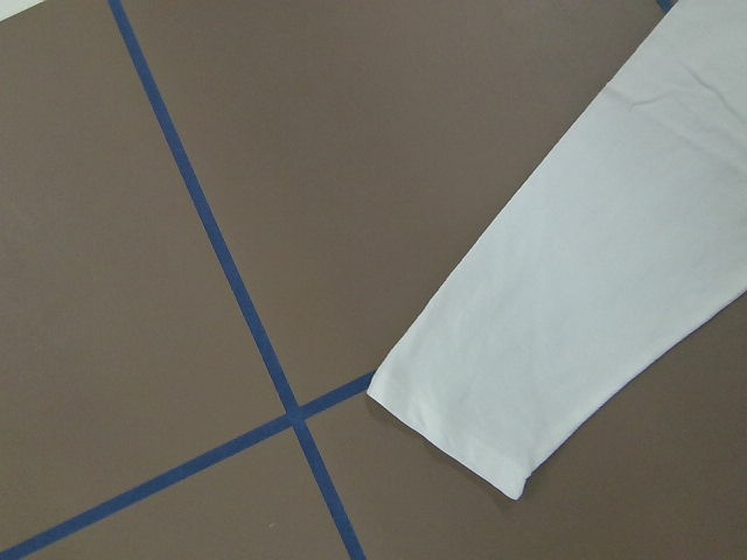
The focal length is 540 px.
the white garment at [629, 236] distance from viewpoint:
16 inches
